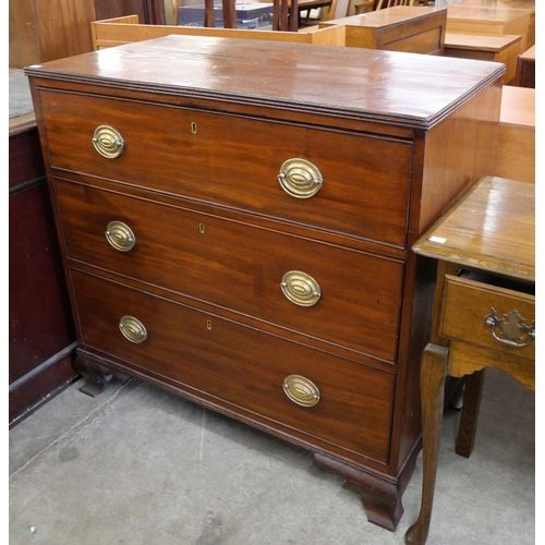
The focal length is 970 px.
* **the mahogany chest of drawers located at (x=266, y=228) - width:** 1.2 m
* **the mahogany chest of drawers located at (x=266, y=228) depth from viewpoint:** 2.2 m
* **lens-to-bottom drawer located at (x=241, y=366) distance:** 2.4 m
